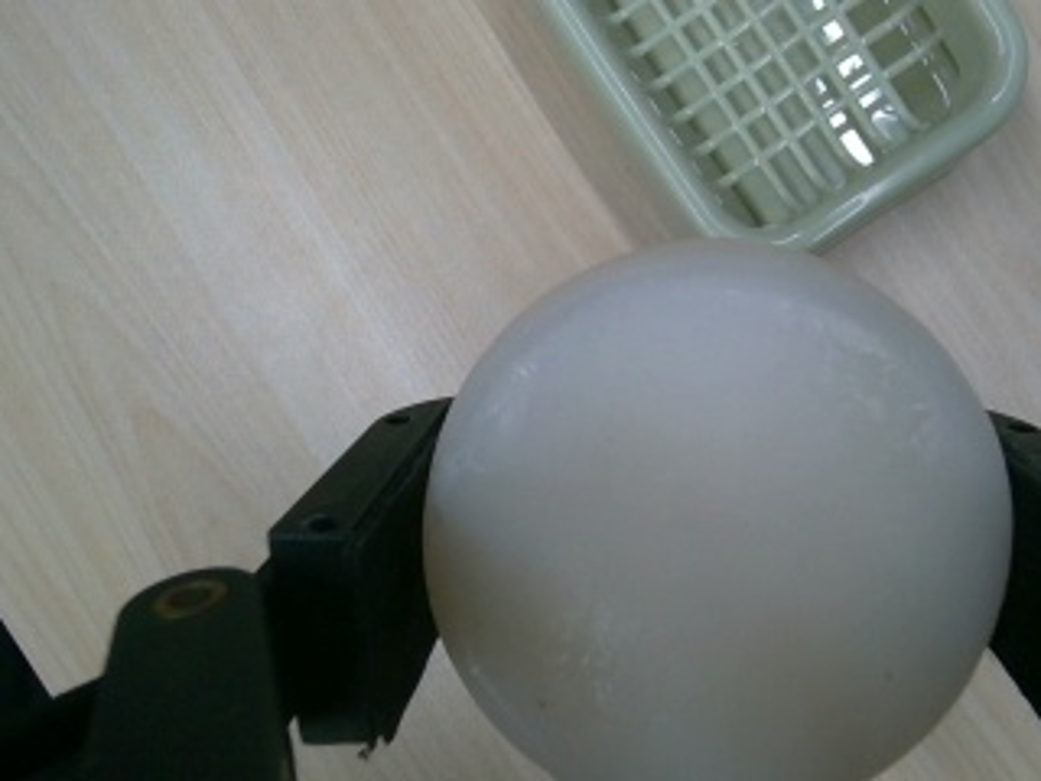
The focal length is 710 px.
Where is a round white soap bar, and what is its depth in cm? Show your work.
Pixel: (720, 496)
Endpoints: (427, 510), (1010, 510)
Size in pixels = 1010 - 427 = 583 px
Physical size ≈ 6.4 cm
Depth = focal length · physical size / size in pixels = 710 · 6.4 / 583 = 7.8 cm
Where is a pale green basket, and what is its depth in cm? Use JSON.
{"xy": [798, 105], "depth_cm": 18.0}
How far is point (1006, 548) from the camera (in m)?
0.08
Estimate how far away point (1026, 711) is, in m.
0.19
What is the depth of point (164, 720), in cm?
5.0
